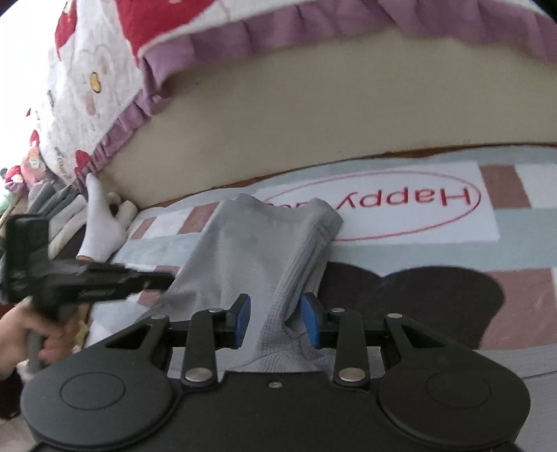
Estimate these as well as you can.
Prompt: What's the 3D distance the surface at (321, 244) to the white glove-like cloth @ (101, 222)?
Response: about 539 millimeters

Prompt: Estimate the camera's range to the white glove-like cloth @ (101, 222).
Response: about 516 millimeters

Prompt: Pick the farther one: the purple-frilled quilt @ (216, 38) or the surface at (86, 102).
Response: the surface at (86, 102)

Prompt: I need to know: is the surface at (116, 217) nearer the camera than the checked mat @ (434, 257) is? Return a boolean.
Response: false

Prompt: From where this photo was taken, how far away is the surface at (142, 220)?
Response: about 568 millimeters

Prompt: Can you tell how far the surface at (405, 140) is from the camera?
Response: about 252 millimeters

